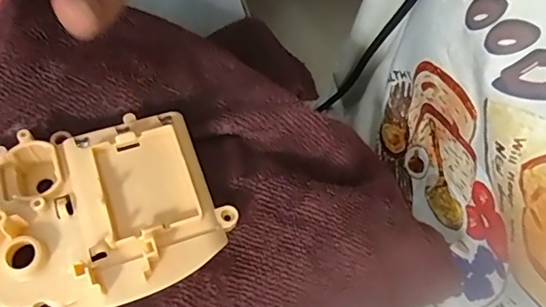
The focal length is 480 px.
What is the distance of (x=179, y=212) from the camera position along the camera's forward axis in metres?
0.17

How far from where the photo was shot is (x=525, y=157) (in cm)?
20.1

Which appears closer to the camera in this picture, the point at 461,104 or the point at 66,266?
the point at 66,266

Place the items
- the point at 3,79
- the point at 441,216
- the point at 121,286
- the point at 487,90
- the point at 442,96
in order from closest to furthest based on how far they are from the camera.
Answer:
the point at 121,286, the point at 3,79, the point at 487,90, the point at 442,96, the point at 441,216

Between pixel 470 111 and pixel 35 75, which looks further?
pixel 470 111

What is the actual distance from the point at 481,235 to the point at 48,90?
21.9cm

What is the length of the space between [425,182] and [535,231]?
89mm

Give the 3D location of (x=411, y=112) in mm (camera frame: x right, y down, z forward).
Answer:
(79, -24, 285)

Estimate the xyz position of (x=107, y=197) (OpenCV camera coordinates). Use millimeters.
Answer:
(-59, 16, 167)

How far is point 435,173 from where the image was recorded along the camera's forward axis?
278 millimetres

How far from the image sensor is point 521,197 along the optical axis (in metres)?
0.21

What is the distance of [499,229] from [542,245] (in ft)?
0.11

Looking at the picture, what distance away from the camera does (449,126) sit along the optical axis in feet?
0.81

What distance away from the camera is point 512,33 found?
203 millimetres

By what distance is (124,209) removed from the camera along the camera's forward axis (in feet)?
0.55

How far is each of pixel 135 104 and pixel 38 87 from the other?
0.129 ft

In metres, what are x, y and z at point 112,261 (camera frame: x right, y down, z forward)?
(-0.055, 0.037, 0.161)

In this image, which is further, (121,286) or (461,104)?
(461,104)

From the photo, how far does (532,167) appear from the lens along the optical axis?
19.9 centimetres

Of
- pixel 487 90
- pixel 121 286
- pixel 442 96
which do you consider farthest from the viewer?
pixel 442 96

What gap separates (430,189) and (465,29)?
0.327 ft

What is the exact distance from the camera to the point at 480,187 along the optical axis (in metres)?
0.24

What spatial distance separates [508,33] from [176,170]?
0.477 feet
